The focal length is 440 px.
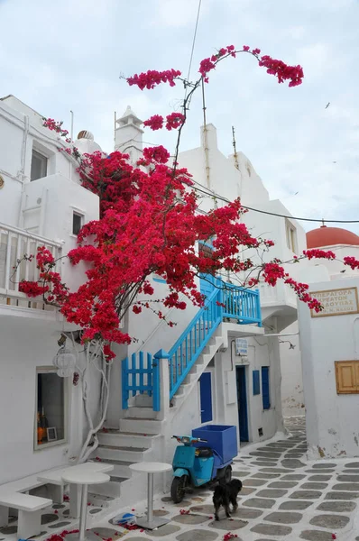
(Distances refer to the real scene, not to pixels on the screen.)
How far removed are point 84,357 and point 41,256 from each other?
2527 millimetres

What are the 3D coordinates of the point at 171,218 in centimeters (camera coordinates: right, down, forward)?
(-13, -89, 745)

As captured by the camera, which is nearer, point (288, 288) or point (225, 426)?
point (225, 426)

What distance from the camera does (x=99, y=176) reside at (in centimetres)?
905

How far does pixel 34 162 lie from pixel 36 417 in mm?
4613

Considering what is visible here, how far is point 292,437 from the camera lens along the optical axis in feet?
45.0

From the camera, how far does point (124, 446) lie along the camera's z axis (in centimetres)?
767

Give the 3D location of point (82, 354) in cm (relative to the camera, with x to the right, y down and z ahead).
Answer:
(-179, 155, 804)

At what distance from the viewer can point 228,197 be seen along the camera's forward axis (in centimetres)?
1474

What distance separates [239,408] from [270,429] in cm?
177

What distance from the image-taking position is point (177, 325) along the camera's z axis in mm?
10328

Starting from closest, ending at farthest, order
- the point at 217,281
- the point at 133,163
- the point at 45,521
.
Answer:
the point at 45,521 < the point at 133,163 < the point at 217,281

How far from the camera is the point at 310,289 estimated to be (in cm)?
1093

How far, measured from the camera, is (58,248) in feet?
22.2

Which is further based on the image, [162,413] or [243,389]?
[243,389]

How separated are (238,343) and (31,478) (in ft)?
22.3

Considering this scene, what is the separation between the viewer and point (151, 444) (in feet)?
24.6

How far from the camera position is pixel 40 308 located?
653cm

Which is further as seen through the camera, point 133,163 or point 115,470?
point 133,163

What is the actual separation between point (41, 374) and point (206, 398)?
4.52 metres

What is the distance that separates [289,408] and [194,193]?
38.5 feet

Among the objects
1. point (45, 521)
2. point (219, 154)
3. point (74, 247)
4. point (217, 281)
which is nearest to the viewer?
point (45, 521)

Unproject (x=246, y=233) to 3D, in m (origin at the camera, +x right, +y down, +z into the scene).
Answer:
(1.20, -0.67, 7.79)
